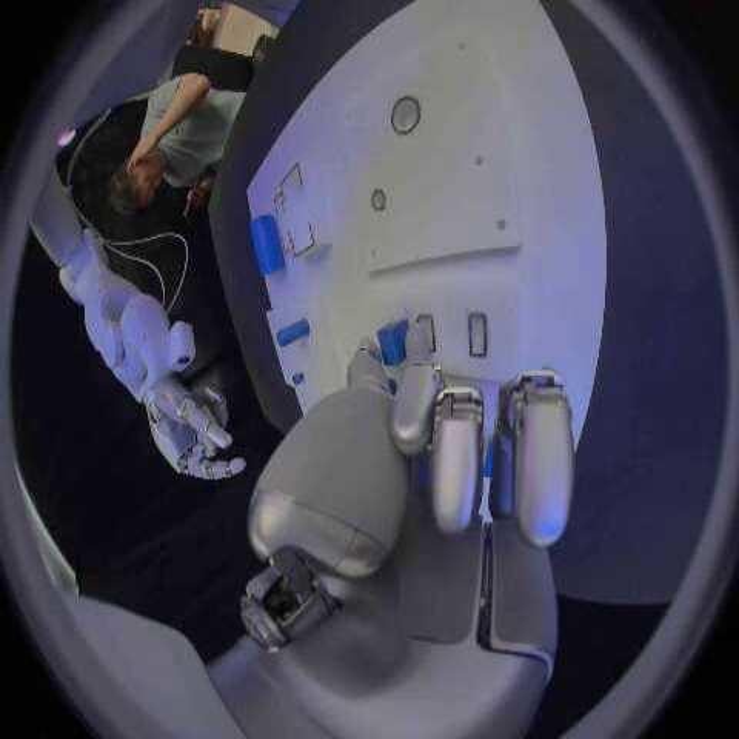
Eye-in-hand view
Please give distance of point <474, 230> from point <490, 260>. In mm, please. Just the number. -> 18
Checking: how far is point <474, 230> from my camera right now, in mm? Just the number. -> 103
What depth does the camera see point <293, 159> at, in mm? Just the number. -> 170
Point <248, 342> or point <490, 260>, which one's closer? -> point <490, 260>
